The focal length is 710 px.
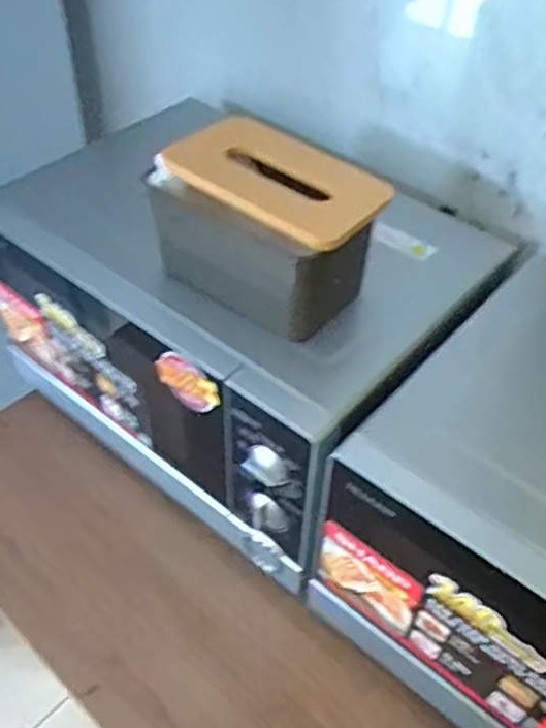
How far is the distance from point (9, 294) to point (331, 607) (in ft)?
1.532

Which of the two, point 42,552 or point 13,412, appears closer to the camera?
point 42,552

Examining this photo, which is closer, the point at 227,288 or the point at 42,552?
the point at 227,288

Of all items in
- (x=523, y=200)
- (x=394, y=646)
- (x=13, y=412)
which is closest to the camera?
(x=394, y=646)

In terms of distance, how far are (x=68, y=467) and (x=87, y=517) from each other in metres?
0.065

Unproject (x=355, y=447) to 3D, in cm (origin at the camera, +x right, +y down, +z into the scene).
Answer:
(6.4, 6.5, 54.0)

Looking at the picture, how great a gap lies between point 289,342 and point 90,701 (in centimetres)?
38.9

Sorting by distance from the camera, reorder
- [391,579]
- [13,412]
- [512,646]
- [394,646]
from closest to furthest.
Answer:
[512,646] → [391,579] → [394,646] → [13,412]

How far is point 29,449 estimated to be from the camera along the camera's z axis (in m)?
0.836

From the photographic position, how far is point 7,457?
0.843m

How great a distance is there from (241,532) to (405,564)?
21.1cm

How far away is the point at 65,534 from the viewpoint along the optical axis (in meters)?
0.791

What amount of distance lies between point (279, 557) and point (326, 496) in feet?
0.522

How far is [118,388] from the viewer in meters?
0.726

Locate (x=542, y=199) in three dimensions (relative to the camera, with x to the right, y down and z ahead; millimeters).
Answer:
(271, -165, 708)

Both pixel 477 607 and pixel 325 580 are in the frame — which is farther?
pixel 325 580

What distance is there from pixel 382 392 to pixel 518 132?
1.004 feet

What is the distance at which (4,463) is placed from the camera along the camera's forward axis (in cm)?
84.0

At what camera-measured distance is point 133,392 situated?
2.334ft

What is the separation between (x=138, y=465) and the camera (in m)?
0.787

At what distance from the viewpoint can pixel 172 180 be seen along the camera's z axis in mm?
577

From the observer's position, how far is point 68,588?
30.50 inches

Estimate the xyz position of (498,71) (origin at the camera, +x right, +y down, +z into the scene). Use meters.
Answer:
(0.208, -0.269, 0.653)
